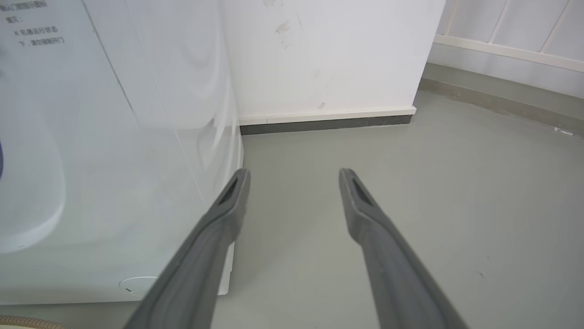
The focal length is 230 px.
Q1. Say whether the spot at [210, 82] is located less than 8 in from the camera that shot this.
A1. No.

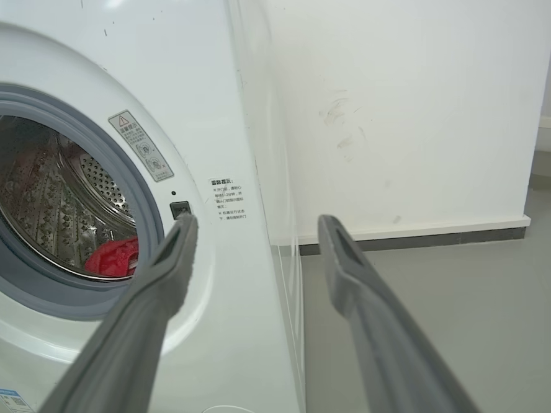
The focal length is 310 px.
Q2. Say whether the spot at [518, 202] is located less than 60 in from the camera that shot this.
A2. Yes.

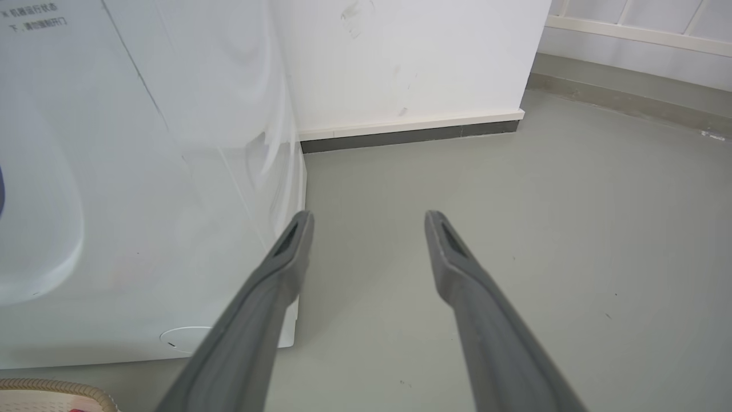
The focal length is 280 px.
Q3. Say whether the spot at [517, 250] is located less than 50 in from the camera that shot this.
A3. Yes.

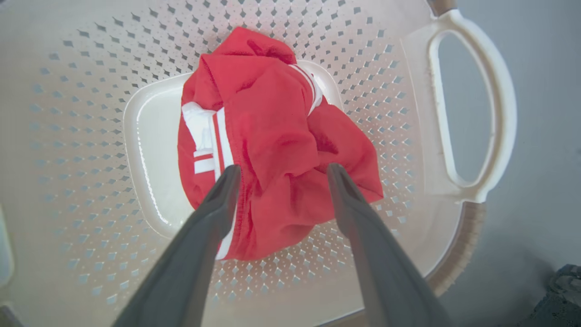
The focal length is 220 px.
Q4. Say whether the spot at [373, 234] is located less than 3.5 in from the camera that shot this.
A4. Yes.

